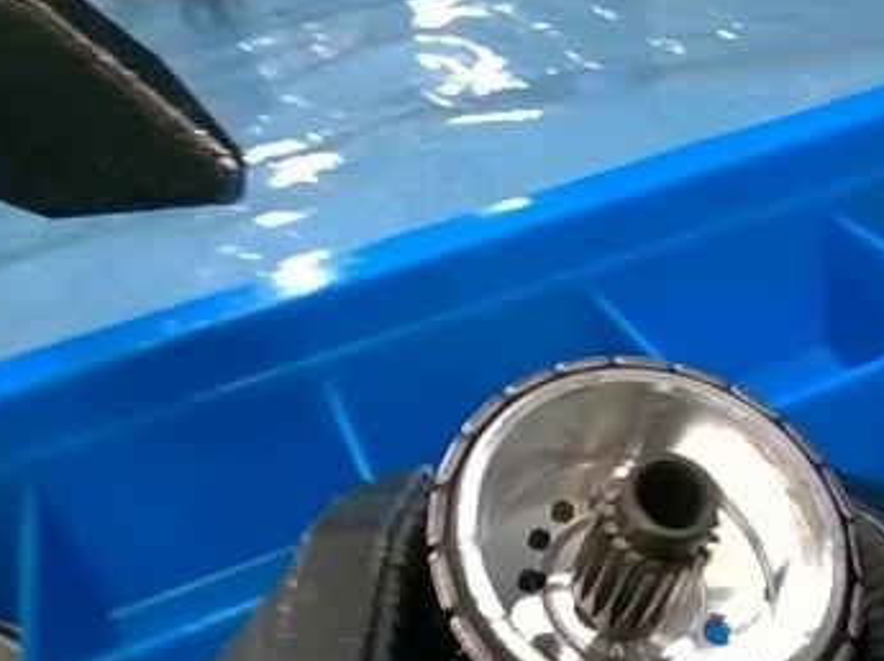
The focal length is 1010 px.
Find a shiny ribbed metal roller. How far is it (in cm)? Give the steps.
Location: (641, 541)
Opposite edges: (439, 600), (858, 568)
Size in pixels = sqrt((858 - 439)^2 + (600 - 568)^2) = 420 px
Physical size ≈ 3.3 cm
Distance from the camera = focal length * physical size / size in pixels = 1010 * 3.3 / 420 = 7.9 cm
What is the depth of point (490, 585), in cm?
8.2
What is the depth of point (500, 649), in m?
0.077
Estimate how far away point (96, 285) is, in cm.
34.1
